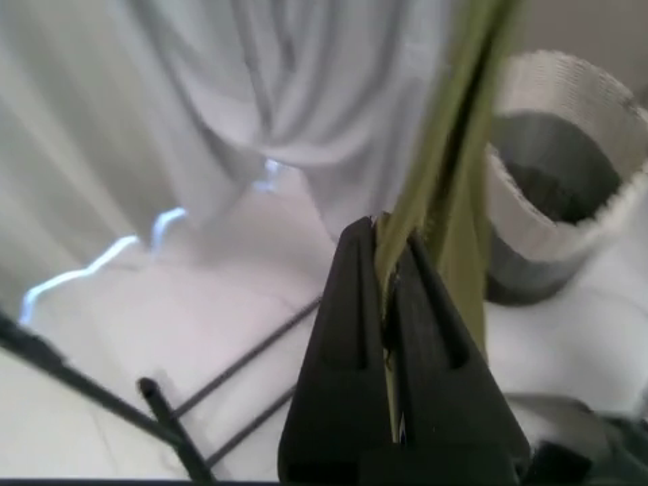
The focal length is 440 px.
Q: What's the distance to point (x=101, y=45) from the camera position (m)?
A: 0.988 metres
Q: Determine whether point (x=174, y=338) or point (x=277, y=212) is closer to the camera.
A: Point (x=174, y=338)
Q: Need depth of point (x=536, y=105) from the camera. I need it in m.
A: 1.046 metres
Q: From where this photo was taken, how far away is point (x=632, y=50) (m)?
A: 1.279 metres
